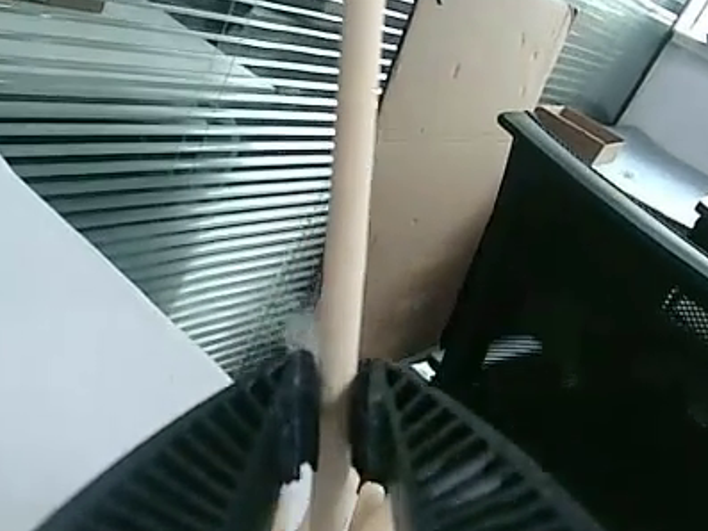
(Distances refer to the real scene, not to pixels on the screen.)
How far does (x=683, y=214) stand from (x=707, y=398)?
1040mm

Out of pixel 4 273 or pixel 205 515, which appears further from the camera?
pixel 4 273

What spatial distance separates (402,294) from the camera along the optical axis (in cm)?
135.2

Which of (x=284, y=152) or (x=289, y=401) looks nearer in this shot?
(x=289, y=401)

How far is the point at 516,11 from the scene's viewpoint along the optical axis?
1221 mm

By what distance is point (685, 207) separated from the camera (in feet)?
4.998

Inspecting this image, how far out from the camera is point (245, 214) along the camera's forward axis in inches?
43.18

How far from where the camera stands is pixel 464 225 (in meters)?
1.402

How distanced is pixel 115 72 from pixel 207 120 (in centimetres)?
15.0

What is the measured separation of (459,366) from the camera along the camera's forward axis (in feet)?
2.482

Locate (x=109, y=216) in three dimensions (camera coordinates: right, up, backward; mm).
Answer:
(-282, 57, -929)

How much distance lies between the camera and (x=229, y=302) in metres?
1.169

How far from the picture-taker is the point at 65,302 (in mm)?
498

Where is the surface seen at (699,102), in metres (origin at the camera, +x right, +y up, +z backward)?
(0.828, 0.391, -1.916)

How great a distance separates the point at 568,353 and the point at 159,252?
576 millimetres

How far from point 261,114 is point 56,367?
24.89 inches

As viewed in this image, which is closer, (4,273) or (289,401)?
(289,401)

